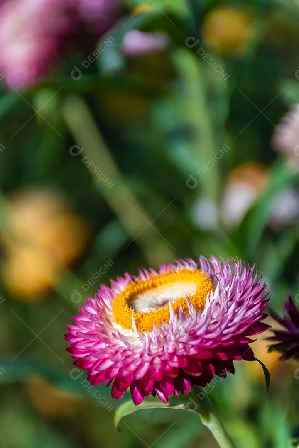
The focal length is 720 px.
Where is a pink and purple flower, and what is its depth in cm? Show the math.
Position in the image: (170, 326)
Endpoints: (73, 357), (266, 296)
Apparent size = √((266 − 73)² + (357 − 296)²) = 202 px
Physical size ≈ 4.6 cm
Distance from the camera = focal length × physical size ÷ apparent size = 720 × 4.6 ÷ 202 = 16.4 cm
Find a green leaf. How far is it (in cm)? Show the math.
Position in the image: (145, 405)
Endpoints: (114, 414), (184, 404)
Apparent size = √((184 − 114)² + (414 − 404)²) = 71 px
Physical size ≈ 1.6 cm
Distance from the camera = focal length × physical size ÷ apparent size = 720 × 1.6 ÷ 71 = 16.2 cm
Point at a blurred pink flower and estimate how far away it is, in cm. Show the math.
Position in the image: (143, 42)
Endpoints: (121, 45), (168, 39)
Apparent size = √((168 − 121)² + (45 − 39)²) = 47 px
Physical size ≈ 2.1 cm
Distance from the camera = focal length × physical size ÷ apparent size = 720 × 2.1 ÷ 47 = 32.2 cm
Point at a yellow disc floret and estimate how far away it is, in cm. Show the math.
Position in the image: (159, 298)
Endpoints: (113, 314), (211, 279)
Apparent size = √((211 − 113)² + (314 − 279)²) = 104 px
Physical size ≈ 2.6 cm
Distance from the camera = focal length × physical size ÷ apparent size = 720 × 2.6 ÷ 104 = 18.0 cm
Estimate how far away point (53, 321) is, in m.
0.37
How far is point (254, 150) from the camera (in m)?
0.40
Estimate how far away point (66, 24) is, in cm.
28.9
